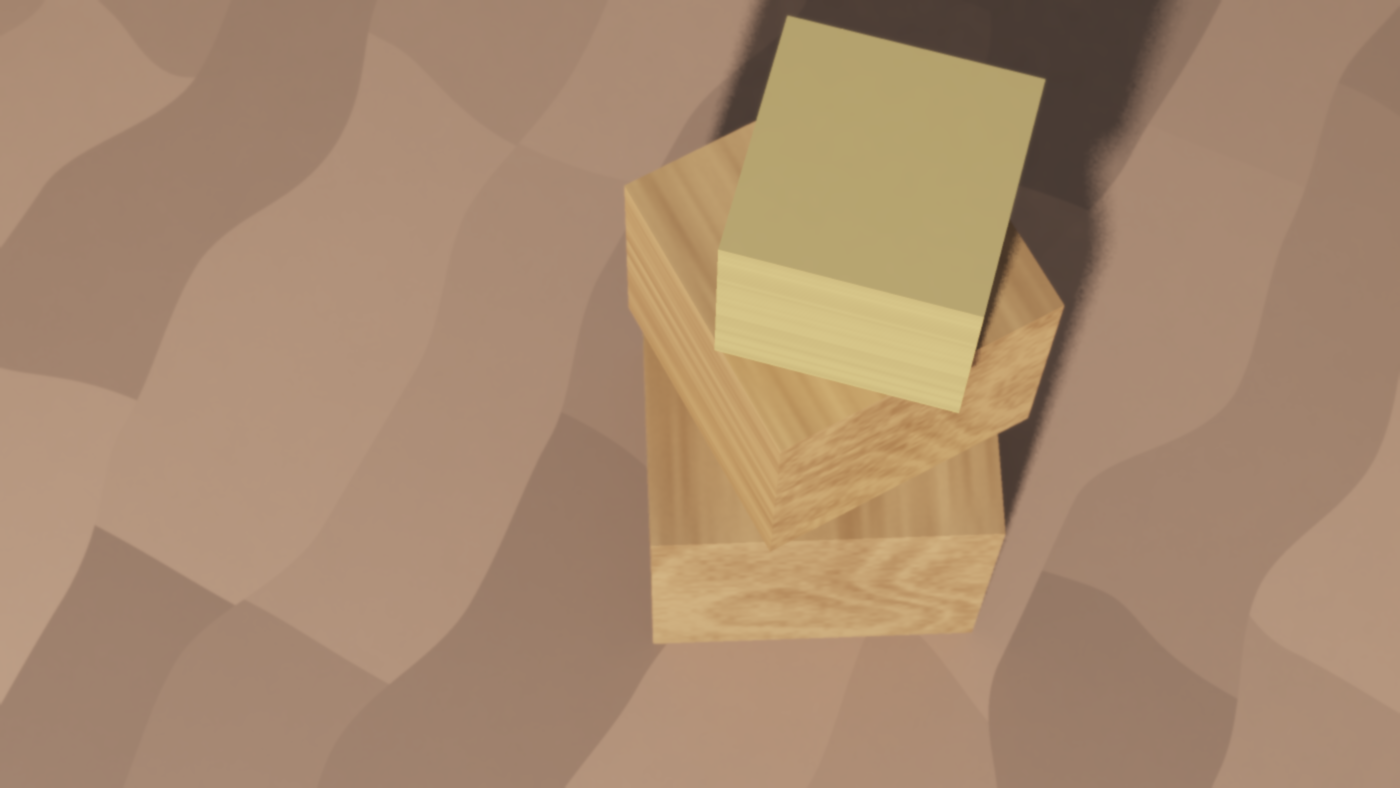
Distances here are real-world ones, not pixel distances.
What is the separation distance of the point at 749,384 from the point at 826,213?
31 millimetres

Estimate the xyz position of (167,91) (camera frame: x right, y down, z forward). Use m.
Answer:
(-0.079, -0.045, 0.442)

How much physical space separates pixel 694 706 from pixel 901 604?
1.31 inches

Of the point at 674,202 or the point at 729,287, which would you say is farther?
the point at 674,202

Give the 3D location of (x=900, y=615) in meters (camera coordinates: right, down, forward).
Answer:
(0.027, 0.030, 0.404)

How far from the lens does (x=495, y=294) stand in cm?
43.0

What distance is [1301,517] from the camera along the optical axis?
0.42 meters

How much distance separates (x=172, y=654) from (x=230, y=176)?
0.07 m

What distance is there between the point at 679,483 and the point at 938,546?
3.4cm

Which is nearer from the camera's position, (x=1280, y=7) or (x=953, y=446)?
(x=953, y=446)

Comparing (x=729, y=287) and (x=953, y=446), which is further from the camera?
(x=953, y=446)

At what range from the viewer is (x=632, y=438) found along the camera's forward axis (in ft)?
1.39

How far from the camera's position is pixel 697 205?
0.35 m

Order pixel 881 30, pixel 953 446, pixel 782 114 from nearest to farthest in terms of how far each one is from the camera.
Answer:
pixel 782 114, pixel 953 446, pixel 881 30

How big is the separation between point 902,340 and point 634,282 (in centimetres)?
5.7

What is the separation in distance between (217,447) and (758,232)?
13.4cm

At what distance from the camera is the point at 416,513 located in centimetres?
41.8

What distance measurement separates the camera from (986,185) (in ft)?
1.03

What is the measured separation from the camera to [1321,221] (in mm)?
436

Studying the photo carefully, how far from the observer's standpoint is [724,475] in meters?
0.37

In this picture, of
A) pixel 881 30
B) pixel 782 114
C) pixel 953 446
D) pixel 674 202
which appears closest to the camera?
pixel 782 114

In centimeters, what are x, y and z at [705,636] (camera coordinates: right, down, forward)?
(0.1, 3.4, 41.0)

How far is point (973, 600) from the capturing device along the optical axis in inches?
15.68
